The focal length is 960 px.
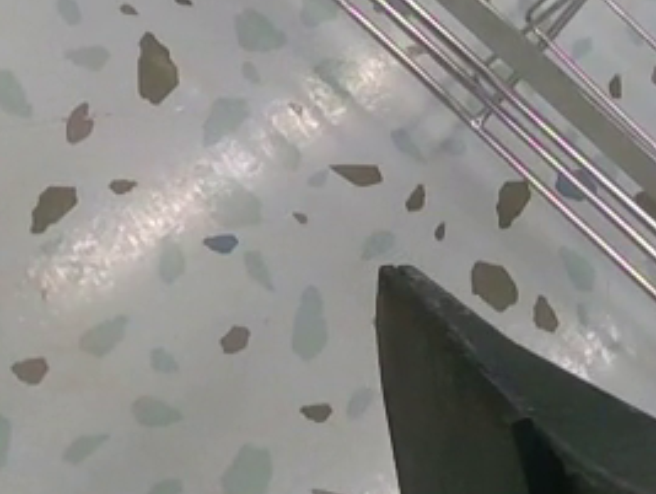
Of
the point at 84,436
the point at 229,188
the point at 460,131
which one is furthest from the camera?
the point at 460,131

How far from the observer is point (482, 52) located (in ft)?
1.16

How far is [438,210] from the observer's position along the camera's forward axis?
0.34m

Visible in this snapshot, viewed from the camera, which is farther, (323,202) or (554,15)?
(554,15)

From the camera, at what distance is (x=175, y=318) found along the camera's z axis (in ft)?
1.03

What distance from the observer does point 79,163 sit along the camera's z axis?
312 mm

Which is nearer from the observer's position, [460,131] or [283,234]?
[283,234]

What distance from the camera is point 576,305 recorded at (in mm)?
352

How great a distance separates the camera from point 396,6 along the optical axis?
348 millimetres

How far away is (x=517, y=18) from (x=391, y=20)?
0.162 feet

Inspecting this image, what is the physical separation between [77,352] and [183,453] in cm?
4.6

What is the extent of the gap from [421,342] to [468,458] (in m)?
0.02

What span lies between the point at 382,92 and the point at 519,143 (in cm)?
5.4

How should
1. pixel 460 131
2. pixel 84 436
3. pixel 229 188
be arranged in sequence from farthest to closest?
pixel 460 131
pixel 229 188
pixel 84 436

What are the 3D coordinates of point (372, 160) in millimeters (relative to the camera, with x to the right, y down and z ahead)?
(15, -31, 338)

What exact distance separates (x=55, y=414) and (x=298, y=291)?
88 mm

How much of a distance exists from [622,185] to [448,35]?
88 mm

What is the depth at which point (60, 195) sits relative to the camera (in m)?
0.31

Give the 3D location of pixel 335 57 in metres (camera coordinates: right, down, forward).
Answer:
(0.002, -0.068, 0.339)

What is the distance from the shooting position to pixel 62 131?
312 mm

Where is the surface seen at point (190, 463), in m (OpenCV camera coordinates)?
(-0.044, 0.068, 0.311)

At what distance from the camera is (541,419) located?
9.1 cm

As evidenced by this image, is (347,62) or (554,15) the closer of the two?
(347,62)
